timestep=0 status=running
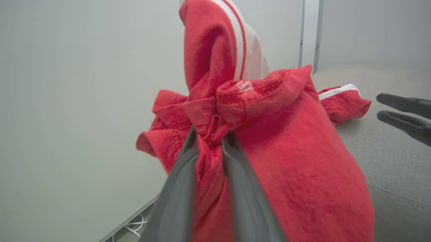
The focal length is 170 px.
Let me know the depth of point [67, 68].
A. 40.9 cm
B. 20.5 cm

A.

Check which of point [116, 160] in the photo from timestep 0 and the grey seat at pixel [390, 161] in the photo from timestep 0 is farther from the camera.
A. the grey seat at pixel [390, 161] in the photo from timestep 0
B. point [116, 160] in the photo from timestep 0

B.

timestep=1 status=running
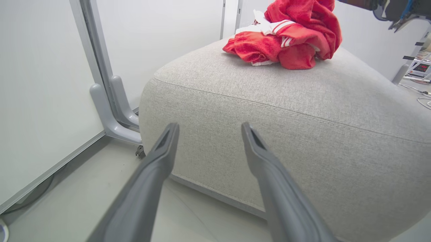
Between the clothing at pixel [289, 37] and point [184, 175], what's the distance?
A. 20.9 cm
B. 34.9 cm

B.

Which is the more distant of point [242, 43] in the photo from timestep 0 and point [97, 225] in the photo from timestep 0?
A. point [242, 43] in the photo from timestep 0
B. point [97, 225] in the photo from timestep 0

B.

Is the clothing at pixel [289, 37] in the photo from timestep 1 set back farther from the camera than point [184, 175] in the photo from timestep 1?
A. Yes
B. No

B.

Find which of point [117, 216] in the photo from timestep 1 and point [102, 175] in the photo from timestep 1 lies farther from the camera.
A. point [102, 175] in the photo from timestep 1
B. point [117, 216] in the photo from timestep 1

A.

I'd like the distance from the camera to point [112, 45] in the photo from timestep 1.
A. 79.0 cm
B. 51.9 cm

B.

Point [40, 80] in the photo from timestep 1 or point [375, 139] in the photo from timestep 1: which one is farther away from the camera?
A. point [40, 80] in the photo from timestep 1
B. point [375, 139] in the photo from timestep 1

A.

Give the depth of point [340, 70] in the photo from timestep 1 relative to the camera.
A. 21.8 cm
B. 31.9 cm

B.

